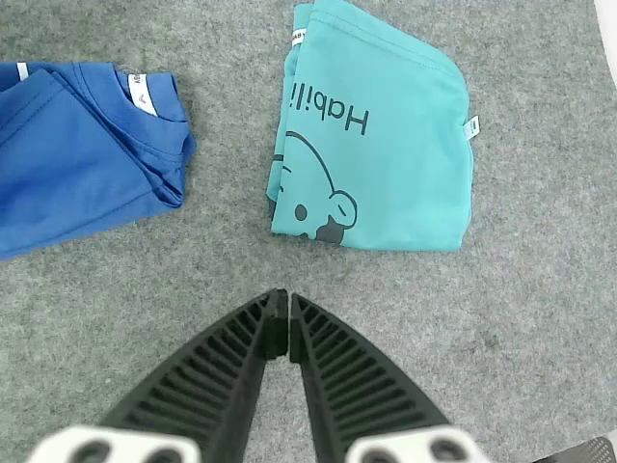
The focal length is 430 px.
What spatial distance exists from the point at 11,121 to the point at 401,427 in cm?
27.4

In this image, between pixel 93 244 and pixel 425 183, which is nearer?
pixel 93 244

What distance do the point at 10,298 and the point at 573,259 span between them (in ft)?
1.414

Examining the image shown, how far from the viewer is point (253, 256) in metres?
0.305

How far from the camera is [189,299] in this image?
0.949 feet

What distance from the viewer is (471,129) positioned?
1.110 feet

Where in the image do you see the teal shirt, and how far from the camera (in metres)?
(376, 145), 0.324 metres

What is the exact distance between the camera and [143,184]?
27.0cm

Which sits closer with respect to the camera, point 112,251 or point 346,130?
point 112,251

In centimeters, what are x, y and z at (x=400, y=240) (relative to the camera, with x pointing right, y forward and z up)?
(6.1, 32.3, -0.6)

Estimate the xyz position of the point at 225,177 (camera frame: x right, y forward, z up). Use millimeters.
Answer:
(-66, 305, 39)

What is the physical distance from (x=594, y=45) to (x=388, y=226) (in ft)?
0.986

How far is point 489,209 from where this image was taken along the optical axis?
36.9cm

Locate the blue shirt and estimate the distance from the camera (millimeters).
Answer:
(68, 155), 258 millimeters

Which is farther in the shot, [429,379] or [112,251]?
[429,379]

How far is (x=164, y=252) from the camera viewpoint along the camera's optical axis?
0.945 ft

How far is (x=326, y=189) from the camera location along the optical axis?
30.8 cm

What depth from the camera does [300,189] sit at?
11.71 inches

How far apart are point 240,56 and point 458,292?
0.813 ft
